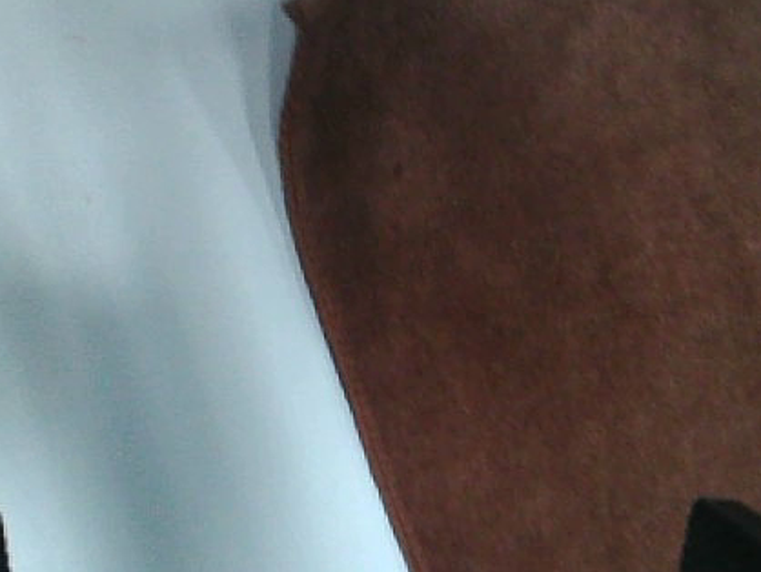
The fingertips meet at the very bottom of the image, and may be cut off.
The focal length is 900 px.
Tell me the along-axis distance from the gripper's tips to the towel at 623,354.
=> ~98 millimeters
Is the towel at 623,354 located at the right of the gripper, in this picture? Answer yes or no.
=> yes
